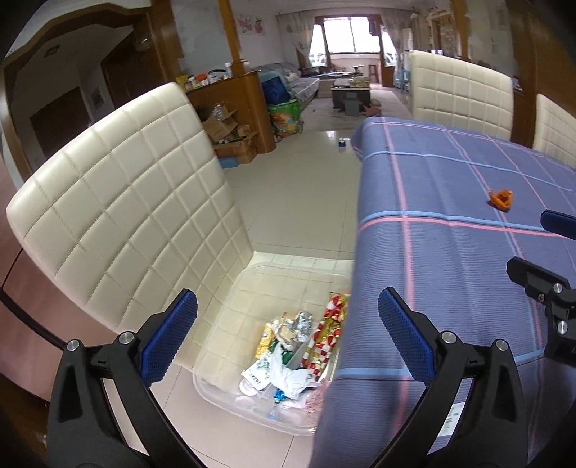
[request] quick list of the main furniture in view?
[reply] table, quilted chairs, wooden cabinet, bed
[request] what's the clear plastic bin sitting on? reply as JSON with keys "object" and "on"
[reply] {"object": "clear plastic bin", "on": "chair seat"}
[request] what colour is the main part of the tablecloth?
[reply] The tablecloth is mostly blue.
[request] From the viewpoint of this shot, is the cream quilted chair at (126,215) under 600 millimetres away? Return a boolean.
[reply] True
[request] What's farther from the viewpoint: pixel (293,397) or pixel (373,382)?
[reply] Pixel (293,397).
